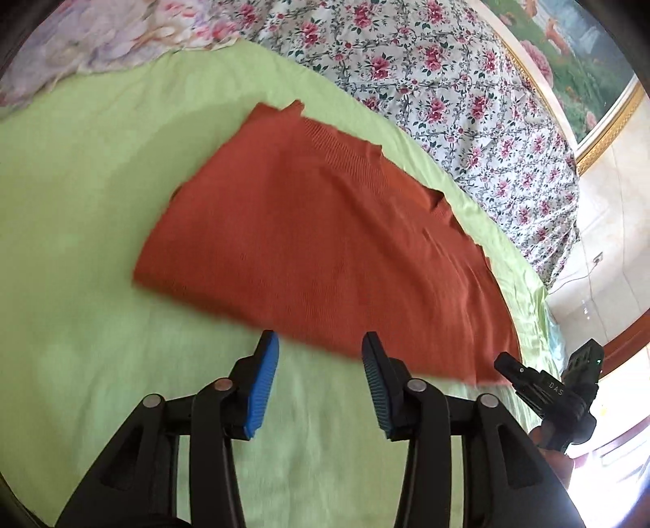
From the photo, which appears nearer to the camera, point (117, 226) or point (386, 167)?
point (117, 226)

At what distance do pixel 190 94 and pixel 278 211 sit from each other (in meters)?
0.19

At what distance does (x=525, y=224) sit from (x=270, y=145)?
0.81 meters

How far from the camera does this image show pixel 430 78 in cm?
33.1

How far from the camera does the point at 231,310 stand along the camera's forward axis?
0.481ft

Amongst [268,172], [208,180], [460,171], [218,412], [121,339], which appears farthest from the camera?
[460,171]

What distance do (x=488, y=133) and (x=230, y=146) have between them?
54.1 centimetres

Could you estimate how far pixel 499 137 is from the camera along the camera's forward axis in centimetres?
41.0

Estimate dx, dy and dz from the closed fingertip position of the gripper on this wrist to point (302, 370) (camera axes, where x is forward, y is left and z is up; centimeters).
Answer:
(1.8, 1.1, -2.8)

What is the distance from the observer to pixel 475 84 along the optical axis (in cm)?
32.0

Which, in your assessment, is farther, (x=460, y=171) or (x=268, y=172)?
(x=460, y=171)

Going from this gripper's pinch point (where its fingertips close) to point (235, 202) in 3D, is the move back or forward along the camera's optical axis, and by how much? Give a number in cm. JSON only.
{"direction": "forward", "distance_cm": 4.7}

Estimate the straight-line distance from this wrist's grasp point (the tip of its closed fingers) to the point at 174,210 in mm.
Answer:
127

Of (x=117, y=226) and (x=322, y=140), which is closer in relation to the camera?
(x=117, y=226)

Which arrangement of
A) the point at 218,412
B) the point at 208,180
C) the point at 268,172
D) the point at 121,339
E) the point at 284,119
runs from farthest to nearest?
1. the point at 284,119
2. the point at 268,172
3. the point at 208,180
4. the point at 121,339
5. the point at 218,412

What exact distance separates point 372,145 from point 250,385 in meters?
0.37

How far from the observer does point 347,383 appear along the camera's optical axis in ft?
0.52

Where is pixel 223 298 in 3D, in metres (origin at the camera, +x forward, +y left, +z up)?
(0.146, 0.061, -0.017)

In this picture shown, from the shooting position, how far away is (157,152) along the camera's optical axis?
0.534 feet

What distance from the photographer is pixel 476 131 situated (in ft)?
1.33

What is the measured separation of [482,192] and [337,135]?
1.470 feet

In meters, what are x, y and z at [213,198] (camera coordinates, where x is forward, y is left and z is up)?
(0.166, 0.080, 0.054)

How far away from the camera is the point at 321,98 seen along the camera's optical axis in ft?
1.14

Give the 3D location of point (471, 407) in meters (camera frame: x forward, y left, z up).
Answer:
(0.063, -0.050, -0.046)

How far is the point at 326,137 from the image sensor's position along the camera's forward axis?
29.6cm

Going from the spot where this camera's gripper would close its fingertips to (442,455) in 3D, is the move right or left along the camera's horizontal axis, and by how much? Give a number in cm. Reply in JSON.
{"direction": "right", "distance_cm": 3.0}

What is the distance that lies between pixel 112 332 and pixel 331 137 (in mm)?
322
